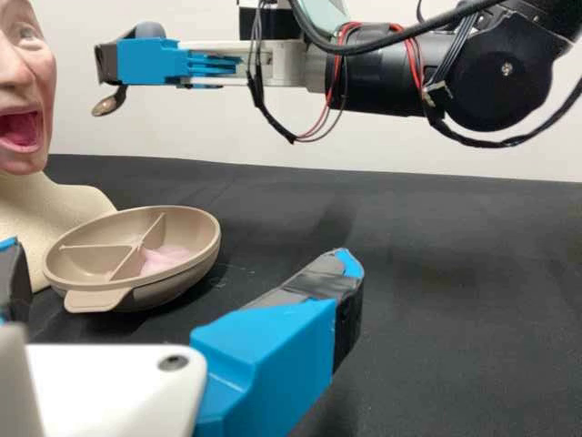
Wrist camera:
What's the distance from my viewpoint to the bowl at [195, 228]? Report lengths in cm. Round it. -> approximately 48 cm
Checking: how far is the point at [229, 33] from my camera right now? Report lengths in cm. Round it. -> approximately 68 cm
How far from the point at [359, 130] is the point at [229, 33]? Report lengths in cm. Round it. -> approximately 28 cm
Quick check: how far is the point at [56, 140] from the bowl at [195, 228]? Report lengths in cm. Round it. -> approximately 62 cm
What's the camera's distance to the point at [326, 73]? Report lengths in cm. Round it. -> approximately 32 cm
